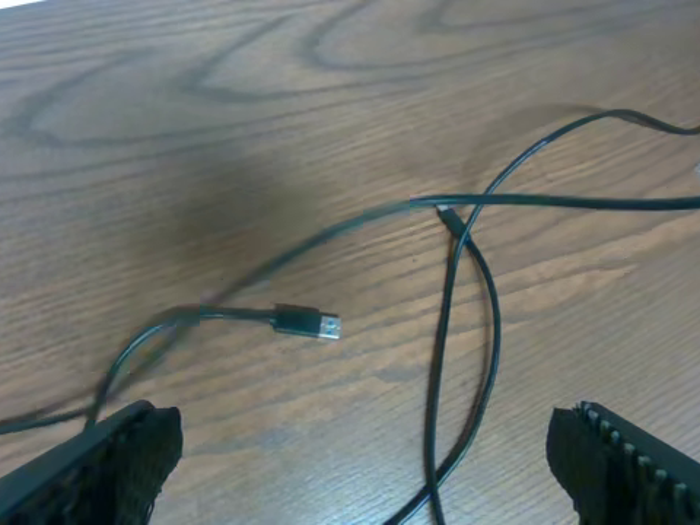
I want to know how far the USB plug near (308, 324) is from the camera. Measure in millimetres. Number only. 290
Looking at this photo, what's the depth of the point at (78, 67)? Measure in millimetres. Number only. 333
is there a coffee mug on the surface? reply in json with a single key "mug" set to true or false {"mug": false}
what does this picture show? a few dark cables lying across a wood-grain surface, with two black gripper fingers at the bottom corners.
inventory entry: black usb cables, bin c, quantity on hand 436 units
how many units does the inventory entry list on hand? the entry lists 436 units on hand.
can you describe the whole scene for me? dark cables curve and cross over each other on a brown wood-grain surface. one cable ends in a black plug with a metal tip left of center, and another connector end sits near where the cables cross. black ridged gripper fingers poke in from the bottom left and bottom right.
